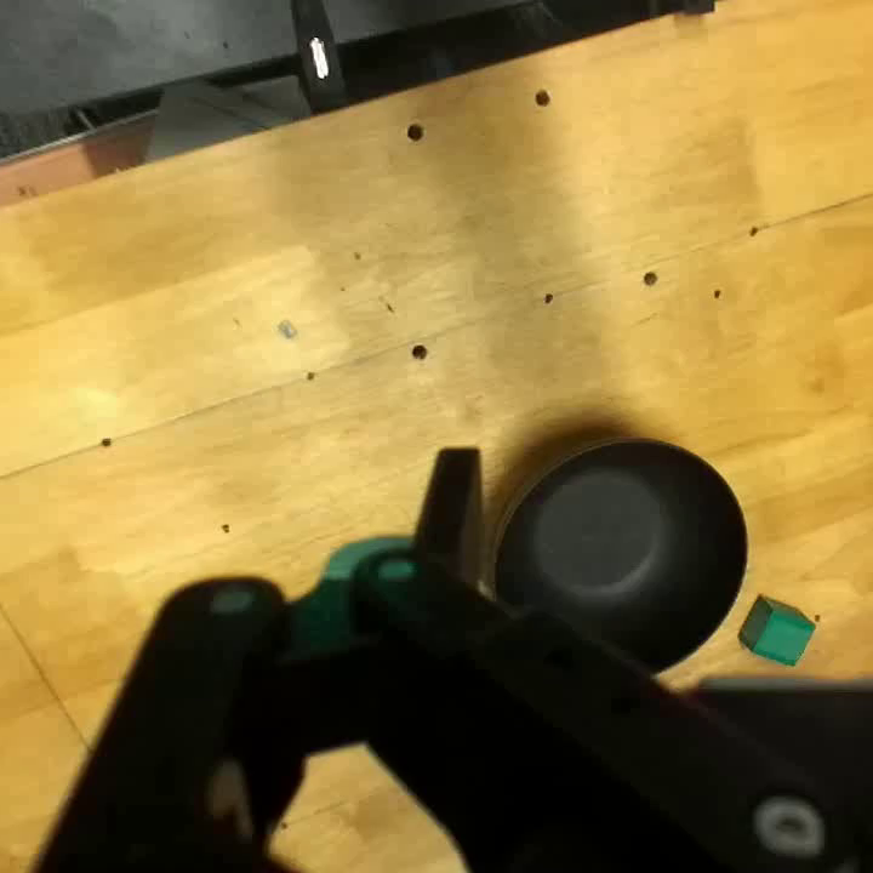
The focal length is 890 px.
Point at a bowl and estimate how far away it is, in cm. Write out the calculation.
Pixel: (623, 534)
Endpoints: (526, 492), (738, 594)
Span in pixels = sqrt((738 - 526)**2 + (594 - 492)**2) = 235 px
True span ~ 16.4 cm
Distance = focal length * true span / span in pixels = 890 * 16.4 / 235 = 62.1 cm
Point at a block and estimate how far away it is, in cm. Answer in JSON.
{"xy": [780, 632], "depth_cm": 65.2}
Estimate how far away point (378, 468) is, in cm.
57.4
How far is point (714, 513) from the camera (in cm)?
60.7
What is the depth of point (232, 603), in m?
0.104
